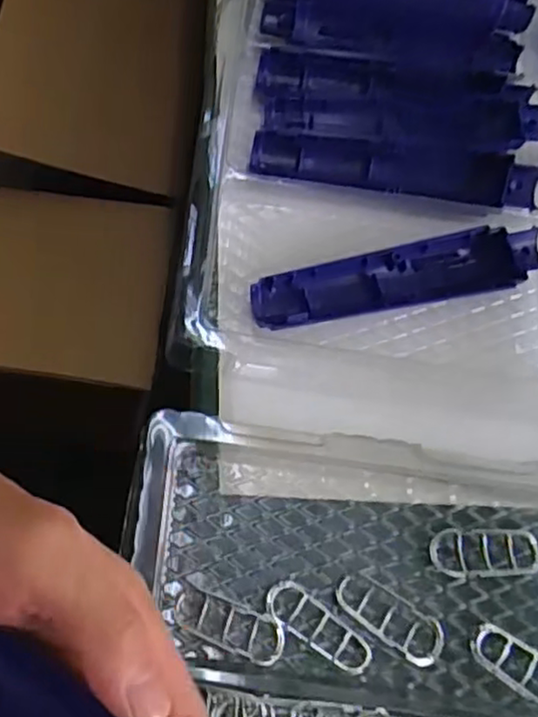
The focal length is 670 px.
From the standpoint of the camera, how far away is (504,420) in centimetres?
40.1

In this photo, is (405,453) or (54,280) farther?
(54,280)

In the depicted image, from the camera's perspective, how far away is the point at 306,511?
35.4 cm

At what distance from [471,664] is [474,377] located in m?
0.147

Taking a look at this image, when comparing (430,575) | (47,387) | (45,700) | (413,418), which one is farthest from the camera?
(47,387)

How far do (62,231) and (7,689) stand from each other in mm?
399

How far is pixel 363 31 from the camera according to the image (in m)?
0.466

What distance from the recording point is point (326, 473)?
1.171 ft

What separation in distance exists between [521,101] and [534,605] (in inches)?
11.55

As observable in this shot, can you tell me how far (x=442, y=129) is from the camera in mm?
437

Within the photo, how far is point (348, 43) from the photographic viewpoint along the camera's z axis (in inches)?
18.26

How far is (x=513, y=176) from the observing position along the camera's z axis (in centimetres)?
43.4

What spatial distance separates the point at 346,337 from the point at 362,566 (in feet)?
0.404

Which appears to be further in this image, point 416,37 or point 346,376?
point 416,37

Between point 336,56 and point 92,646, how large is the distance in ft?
1.288

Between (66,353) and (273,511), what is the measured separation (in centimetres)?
27.6

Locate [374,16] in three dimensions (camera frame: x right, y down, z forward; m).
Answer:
(0.066, -0.228, 0.467)

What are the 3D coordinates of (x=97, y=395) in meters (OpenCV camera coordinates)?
(-0.144, 0.031, 0.538)

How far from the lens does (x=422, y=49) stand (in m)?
0.453

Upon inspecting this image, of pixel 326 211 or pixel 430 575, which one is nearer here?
pixel 430 575

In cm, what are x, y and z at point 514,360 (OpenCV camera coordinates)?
(13.0, 0.1, 40.8)

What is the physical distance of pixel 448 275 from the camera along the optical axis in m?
0.415

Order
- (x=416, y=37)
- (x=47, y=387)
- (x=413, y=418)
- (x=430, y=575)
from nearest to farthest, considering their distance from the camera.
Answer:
1. (x=430, y=575)
2. (x=413, y=418)
3. (x=416, y=37)
4. (x=47, y=387)
